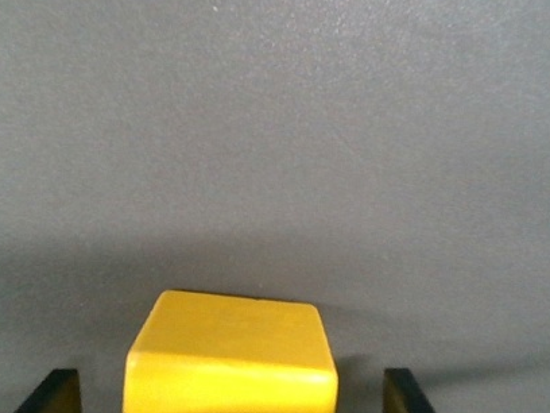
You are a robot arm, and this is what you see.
(1) which one closer to camera, point (99, 186) or the yellow block at pixel (228, 405)? Tell me briefly.
Solution: The yellow block at pixel (228, 405).
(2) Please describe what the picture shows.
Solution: The picture shows a glossy yellow block with rounded edges on a plain grey surface, with a dark gripper fingertip visible on either side of it at the bottom edge.
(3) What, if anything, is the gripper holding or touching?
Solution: Nothing that can be seen.
(4) Tell me the distance from the viewpoint to point (442, 135). Tell me briefly.
Solution: It's about 16.3 cm away.
(5) Calculate the distance from point (317, 73) to the yellow block at pixel (228, 405). Tell me briefly.
Solution: Just about 9.8 cm.
(6) For this image, determine the depth of point (278, 18). Tell me briefly.
Solution: 15.6 cm from the camera.
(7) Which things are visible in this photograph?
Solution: A yellow block, two dark gripper fingertips and a grey surface.
